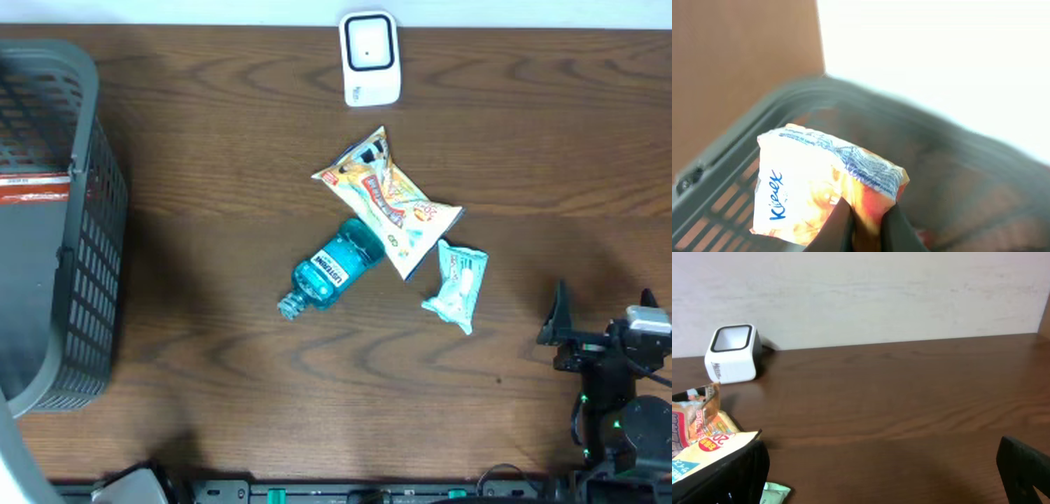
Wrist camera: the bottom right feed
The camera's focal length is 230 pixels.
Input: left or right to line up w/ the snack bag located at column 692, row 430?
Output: left
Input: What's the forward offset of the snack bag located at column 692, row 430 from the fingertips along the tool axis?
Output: 7.3 in
